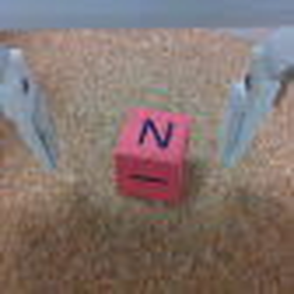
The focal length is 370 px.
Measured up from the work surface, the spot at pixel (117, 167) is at 0.02 meters.
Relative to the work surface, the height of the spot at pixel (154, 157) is 0.03 meters.
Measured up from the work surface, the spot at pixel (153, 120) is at 0.03 meters.
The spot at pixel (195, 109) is 0.00 meters above the work surface.
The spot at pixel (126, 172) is 0.02 meters above the work surface.
